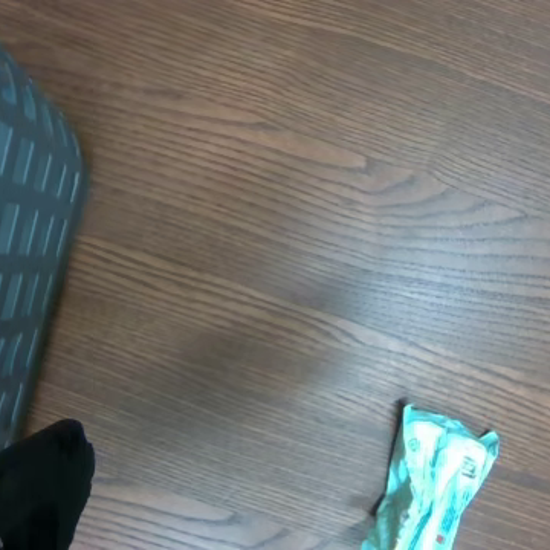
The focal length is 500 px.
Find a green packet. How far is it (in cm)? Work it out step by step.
Location: (445, 459)
Edges: (389, 478), (468, 502)
Span in pixels = √((468 − 389)² + (502 − 478)²) = 83 px
Real span ≈ 5.7 cm
Depth = focal length × real span ÷ span in pixels = 500 × 5.7 ÷ 83 = 34.3 cm
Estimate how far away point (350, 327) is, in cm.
37.6
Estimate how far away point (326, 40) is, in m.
0.380
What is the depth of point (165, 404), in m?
0.365
